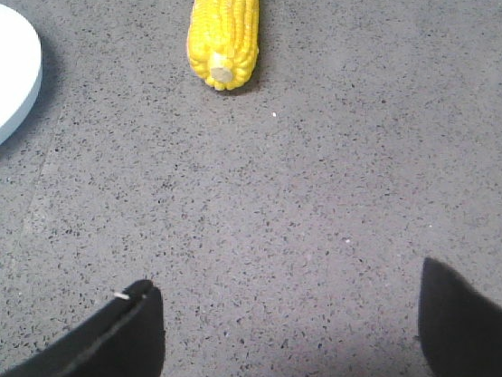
- Identify whether the end effector should move up or down in the wrist image to point at the corn at pixel (x=222, y=32).
- Up
- Relative to the TCP, is the corn at pixel (x=222, y=32) off to the right? Return a boolean.
- False
- Would the gripper still be short of the corn at pixel (x=222, y=32) after advancing 17 inches in the direction it points? Return a boolean.
- False
